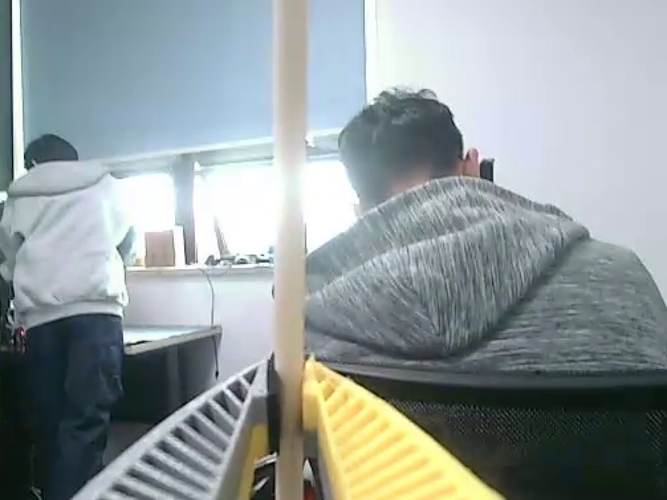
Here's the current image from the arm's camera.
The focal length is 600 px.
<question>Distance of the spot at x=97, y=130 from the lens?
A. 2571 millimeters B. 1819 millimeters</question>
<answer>A</answer>
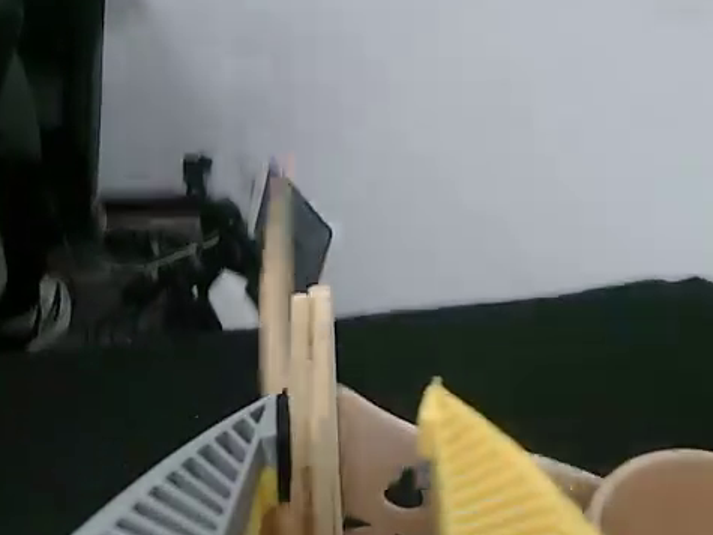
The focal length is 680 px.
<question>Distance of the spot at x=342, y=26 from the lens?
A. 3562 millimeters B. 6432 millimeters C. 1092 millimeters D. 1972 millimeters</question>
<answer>C</answer>
